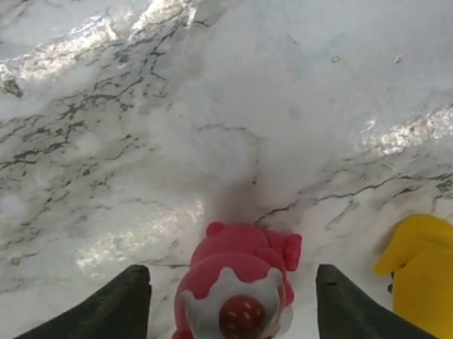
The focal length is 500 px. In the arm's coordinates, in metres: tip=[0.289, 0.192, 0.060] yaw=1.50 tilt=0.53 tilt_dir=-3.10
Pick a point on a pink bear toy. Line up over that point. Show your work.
Pink bear toy: at (233, 296)
Spot straight below the gripper: (232, 278)
Error right in the image ≈ 0.001 m
Error up in the image ≈ -0.002 m
Image right, in the arm's axes = (cos(yaw), sin(yaw)) = (cos(1.50), sin(1.50)) = (0.071, 0.997)
Image up, in the arm's axes = (-sin(yaw), cos(yaw)) = (-0.997, 0.071)
Move = error right · image right + error up · image up = 0.001 · (0.071, 0.997) + (-0.002) · (-0.997, 0.071) = (0.002, 0.001) m
Goal = tip + move = (0.289, 0.192) + (0.002, 0.001) = (0.291, 0.193) m
Length of the move = √(0.002² + 0.001²) = 0.002 m
Already lined up (within 0.02 m)? 0.002 < 0.02, so yes
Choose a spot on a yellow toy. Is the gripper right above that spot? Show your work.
Yellow toy: at (449, 292)
Spot straight below the gripper: (232, 278)
Error right in the image ≈ 0.065 m
Error up in the image ≈ -0.005 m
Image right, in the arm's axes = (cos(yaw), sin(yaw)) = (cos(1.50), sin(1.50)) = (0.071, 0.997)
Image up, in the arm's axes = (-sin(yaw), cos(yaw)) = (-0.997, 0.071)
Move = error right · image right + error up · image up = 0.065 · (0.071, 0.997) + (-0.005) · (-0.997, 0.071) = (0.010, 0.064) m
Goal = tip + move = (0.289, 0.192) + (0.010, 0.064) = (0.299, 0.256) m
Length of the move = √(0.010² + 0.064²) = 0.065 m
Lined up (within 0.02 m)? 0.065 ≥ 0.02, so no
